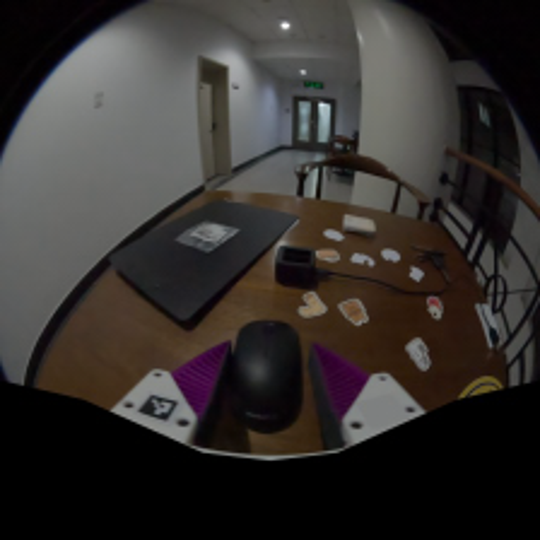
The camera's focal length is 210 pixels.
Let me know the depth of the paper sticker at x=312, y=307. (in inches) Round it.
10 in

